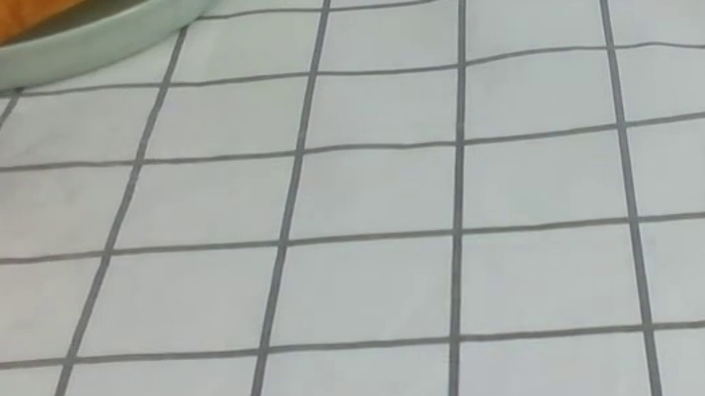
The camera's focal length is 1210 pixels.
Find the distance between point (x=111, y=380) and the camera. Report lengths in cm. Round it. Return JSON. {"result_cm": 31}
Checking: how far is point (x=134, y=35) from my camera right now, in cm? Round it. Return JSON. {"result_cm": 42}
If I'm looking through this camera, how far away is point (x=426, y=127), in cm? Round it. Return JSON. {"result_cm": 37}
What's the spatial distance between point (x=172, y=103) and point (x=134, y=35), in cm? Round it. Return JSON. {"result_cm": 3}
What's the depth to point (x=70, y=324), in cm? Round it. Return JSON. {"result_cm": 33}
